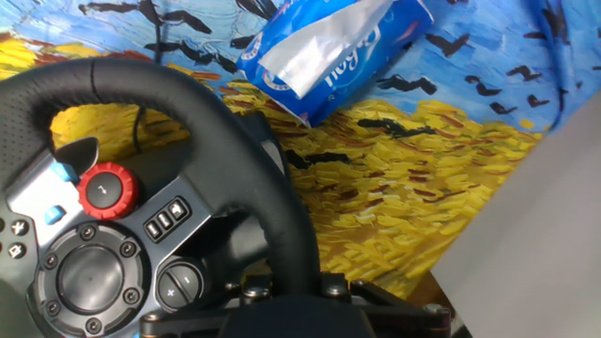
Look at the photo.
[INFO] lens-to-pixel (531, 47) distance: 17.2 inches
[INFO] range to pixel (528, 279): 24.7 inches
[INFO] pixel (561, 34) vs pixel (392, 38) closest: pixel (392, 38)
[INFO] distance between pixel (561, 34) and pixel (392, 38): 7.2 inches
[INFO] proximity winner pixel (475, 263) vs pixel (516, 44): pixel (516, 44)
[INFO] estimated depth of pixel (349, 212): 19.9 inches
